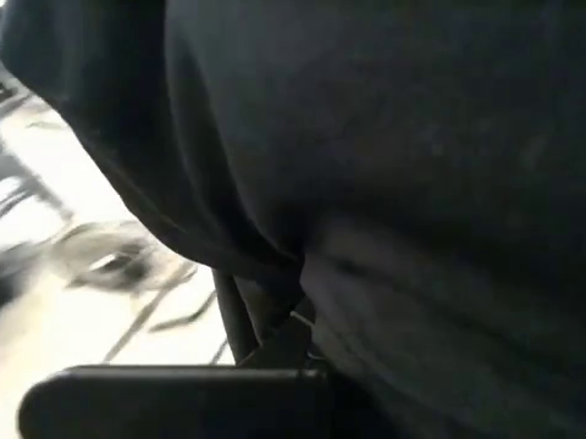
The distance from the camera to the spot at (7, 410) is 1.8 meters.
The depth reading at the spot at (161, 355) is 1.8 meters.
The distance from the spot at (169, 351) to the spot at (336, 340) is 1.9 meters.
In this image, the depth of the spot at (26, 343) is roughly 2.1 meters.
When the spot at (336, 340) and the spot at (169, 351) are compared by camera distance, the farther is the spot at (169, 351).
